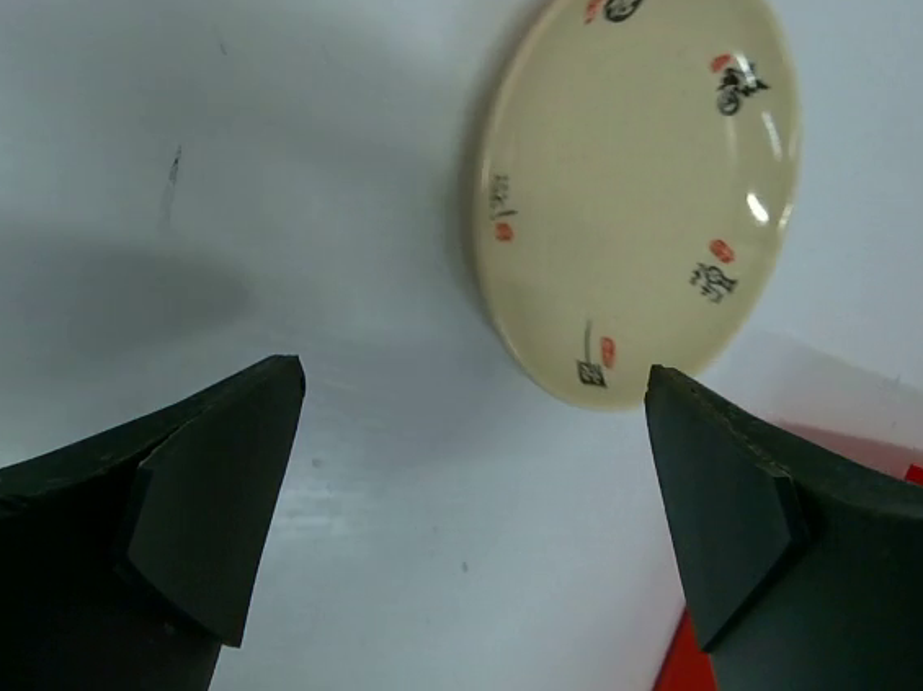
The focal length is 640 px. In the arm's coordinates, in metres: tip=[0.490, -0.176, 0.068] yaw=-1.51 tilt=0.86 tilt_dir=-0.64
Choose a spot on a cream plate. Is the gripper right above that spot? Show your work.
Cream plate: pixel (634, 200)
Going straight down, the gripper lands at: (380, 329)
Error right in the picture ≈ 0.098 m
Error up in the picture ≈ 0.032 m
Picture right, in the arm's axes = (cos(yaw), sin(yaw)) = (cos(-1.51), sin(-1.51)) = (0.061, -0.998)
Picture up, in the arm's axes = (-sin(yaw), cos(yaw)) = (0.998, 0.061)
Move = error right × picture right + error up × picture up = 0.098 × (0.061, -0.998) + 0.032 × (0.998, 0.061) = (0.038, -0.096) m
Target = tip + move = (0.490, -0.176) + (0.038, -0.096) = (0.528, -0.272) m
Length of the move = √(0.038² + (-0.096)²) = 0.103 m
Lined up (within 0.02 m)? 0.103 ≥ 0.02, so no
